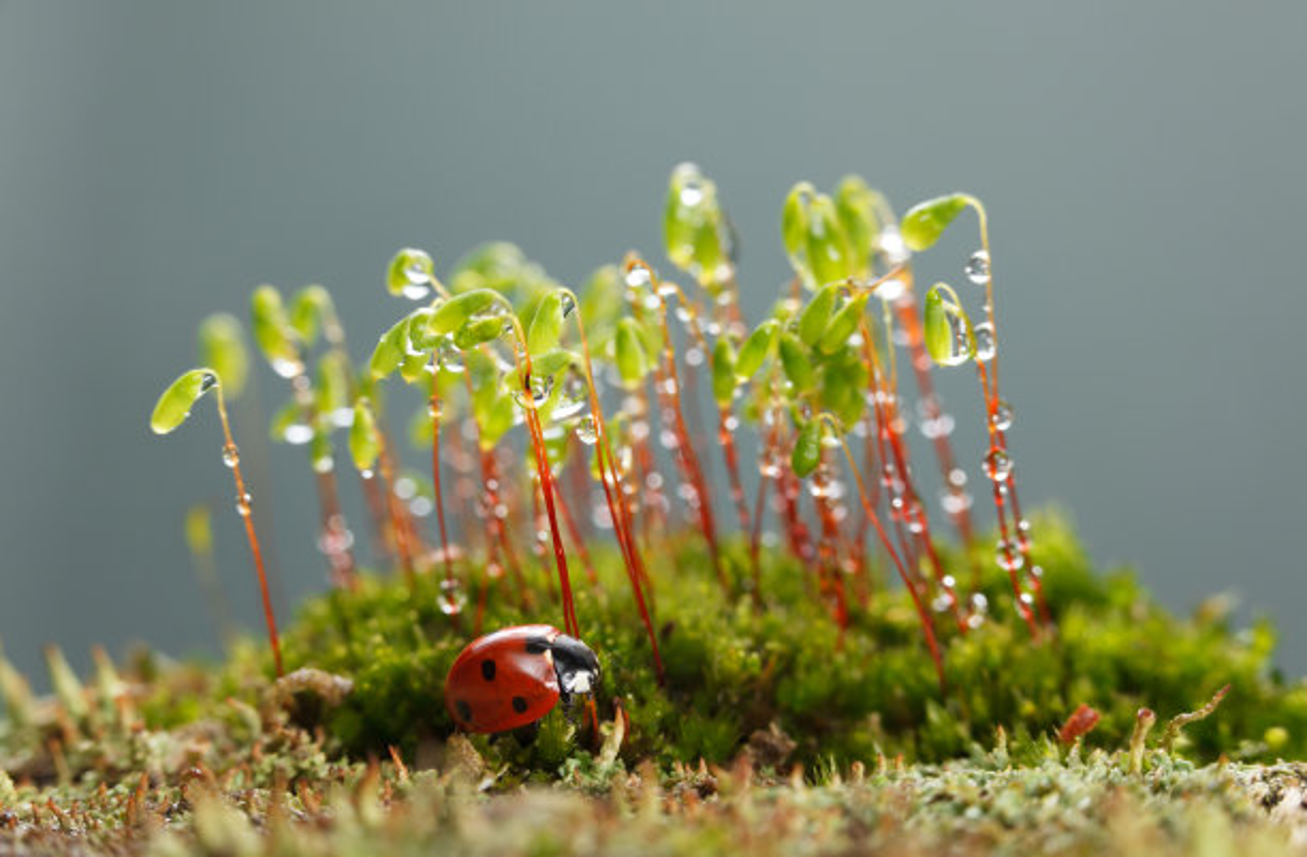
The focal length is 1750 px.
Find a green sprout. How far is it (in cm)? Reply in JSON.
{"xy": [231, 458], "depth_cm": 8.8}
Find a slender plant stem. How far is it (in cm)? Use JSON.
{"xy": [250, 535], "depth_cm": 8.8}
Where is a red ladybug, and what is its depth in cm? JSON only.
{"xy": [517, 678], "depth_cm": 7.7}
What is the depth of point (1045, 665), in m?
0.09
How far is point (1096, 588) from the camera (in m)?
0.11
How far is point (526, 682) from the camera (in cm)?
7.7
